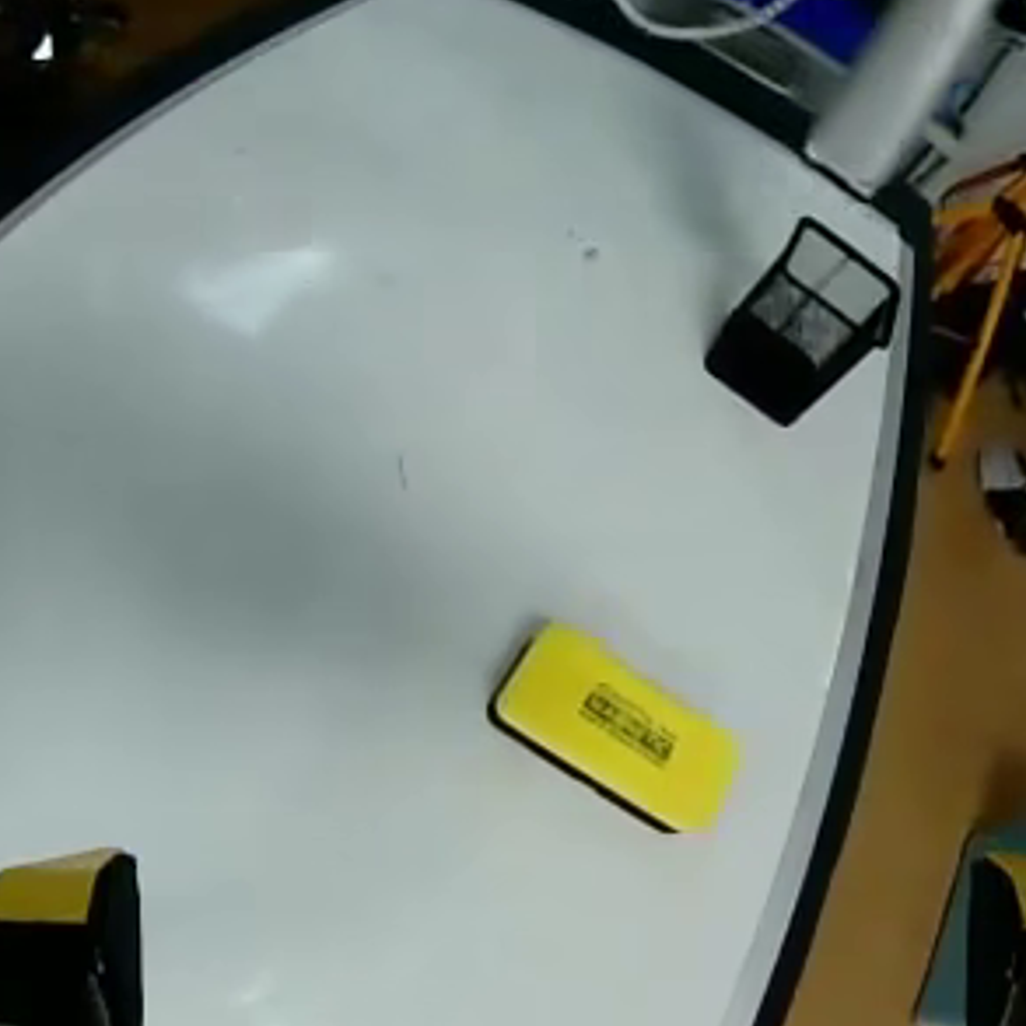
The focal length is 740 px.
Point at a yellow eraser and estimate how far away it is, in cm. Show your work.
Pixel: (600, 723)
Opposite edges: (587, 784), (653, 685)
Size in pixels = sqrt((653 - 587)^2 + (784 - 685)^2) = 119 px
Physical size ≈ 5.3 cm
Depth = focal length * physical size / size in pixels = 740 * 5.3 / 119 = 33.0 cm
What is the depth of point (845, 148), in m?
0.321
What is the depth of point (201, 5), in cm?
159.4
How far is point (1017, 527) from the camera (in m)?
1.766
